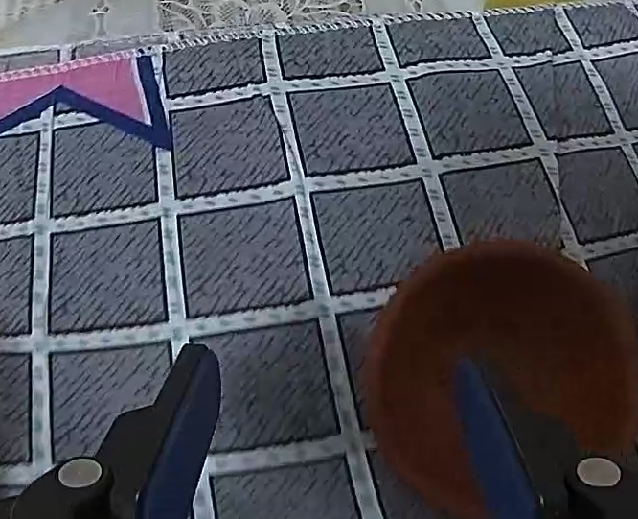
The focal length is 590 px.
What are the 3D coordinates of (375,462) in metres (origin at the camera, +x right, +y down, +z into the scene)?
(0.015, 0.055, 0.152)

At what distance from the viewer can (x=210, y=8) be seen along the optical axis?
20.7 cm

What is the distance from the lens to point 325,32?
207 mm

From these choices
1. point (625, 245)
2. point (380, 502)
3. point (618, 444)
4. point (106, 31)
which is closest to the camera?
point (618, 444)

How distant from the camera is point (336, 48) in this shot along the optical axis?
205 mm

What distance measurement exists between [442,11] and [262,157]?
9.6cm

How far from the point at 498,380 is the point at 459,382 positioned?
0.040 ft

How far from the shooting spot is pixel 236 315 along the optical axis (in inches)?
6.57

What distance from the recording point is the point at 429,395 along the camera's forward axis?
5.53 inches

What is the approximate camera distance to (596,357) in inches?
5.46

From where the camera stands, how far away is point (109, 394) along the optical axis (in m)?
0.155

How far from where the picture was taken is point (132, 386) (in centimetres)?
15.7

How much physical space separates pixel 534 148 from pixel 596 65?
5.7cm

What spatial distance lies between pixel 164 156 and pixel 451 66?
0.351 ft

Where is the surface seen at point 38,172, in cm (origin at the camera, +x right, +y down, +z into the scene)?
(-9.5, -2.8, 18.2)

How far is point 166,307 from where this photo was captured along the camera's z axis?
0.167m

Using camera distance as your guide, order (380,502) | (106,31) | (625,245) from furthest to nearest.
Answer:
(106,31) > (625,245) > (380,502)

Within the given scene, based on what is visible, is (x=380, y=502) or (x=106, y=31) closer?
(x=380, y=502)

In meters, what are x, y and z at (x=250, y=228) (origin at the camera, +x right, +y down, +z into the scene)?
(-0.021, -0.009, 0.178)

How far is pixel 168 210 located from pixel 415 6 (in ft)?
0.407

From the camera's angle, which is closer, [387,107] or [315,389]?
[315,389]

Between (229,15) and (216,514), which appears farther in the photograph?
(229,15)

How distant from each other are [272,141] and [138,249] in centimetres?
5.5
